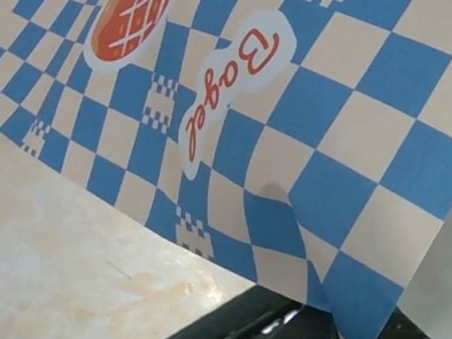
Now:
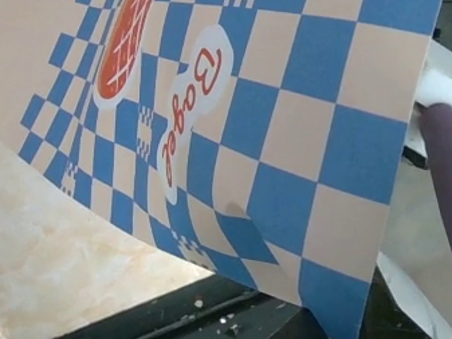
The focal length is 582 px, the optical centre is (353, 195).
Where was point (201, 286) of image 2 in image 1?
[187, 333]
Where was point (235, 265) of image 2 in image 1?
moved
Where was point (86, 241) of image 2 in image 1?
[64, 310]
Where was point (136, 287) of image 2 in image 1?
out of view
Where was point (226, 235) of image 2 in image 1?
moved
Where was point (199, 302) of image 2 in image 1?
out of view
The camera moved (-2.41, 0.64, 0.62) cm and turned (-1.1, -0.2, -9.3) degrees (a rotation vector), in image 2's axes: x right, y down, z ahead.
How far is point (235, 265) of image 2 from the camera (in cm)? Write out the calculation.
Same point in image 1: it moved, so can't triangulate
Depth by eye ≈ 11.9 cm
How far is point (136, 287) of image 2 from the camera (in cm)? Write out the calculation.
Same point in image 1: out of view, so can't triangulate
Depth by eye ≈ 38.1 cm
